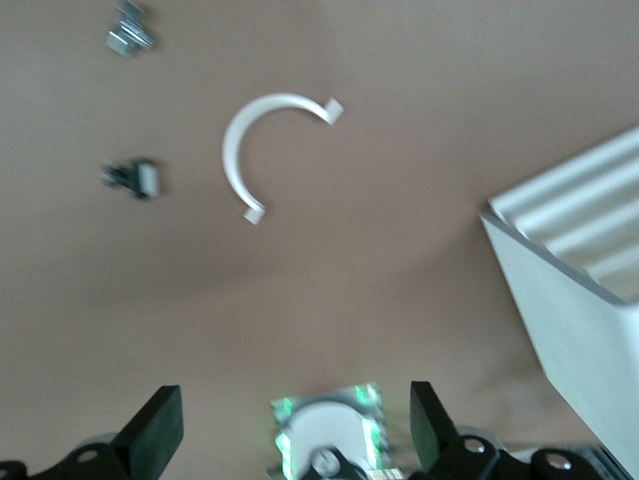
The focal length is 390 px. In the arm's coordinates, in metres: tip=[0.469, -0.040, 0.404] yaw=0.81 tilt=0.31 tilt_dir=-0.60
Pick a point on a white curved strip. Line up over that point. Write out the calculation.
White curved strip: at (267, 104)
Where the gripper would land: (299, 176)
Gap right in the image ≈ -0.038 m
Gap up in the image ≈ 0.096 m
Image right, in the arm's axes = (cos(yaw), sin(yaw)) = (cos(0.81), sin(0.81)) = (0.689, 0.724)
Image up, in the arm's axes = (-sin(yaw), cos(yaw)) = (-0.724, 0.689)
Move = gap right · image right + gap up · image up = -0.038 · (0.689, 0.724) + 0.096 · (-0.724, 0.689) = (-0.096, 0.039) m
Target = tip + move = (0.469, -0.040) + (-0.096, 0.039) = (0.373, -0.001) m
Length of the move = √((-0.096)² + 0.039²) = 0.104 m
Already lined up (within 0.02 m)? 0.104 ≥ 0.02, so no
